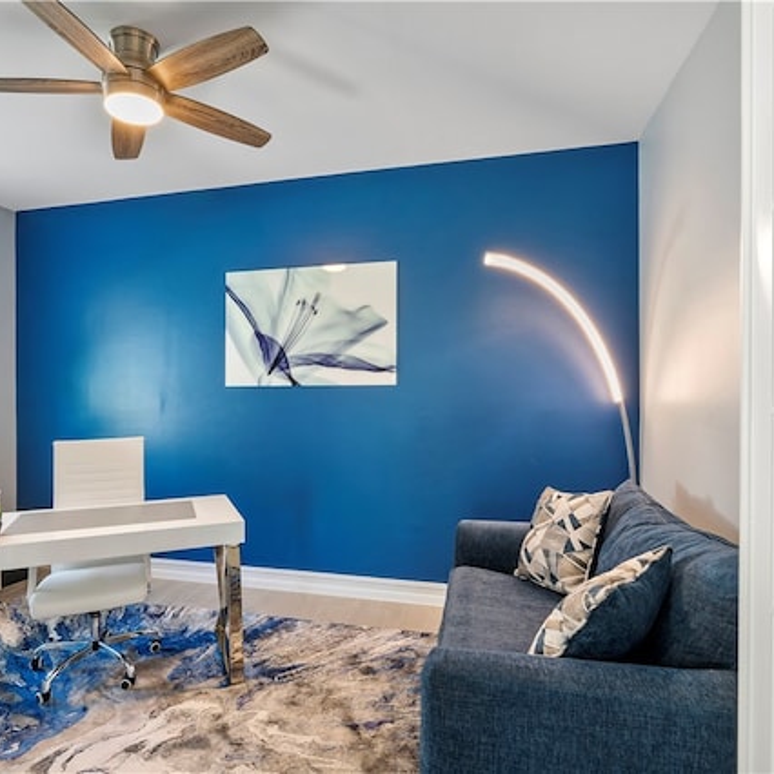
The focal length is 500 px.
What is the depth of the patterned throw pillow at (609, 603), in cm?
122.3
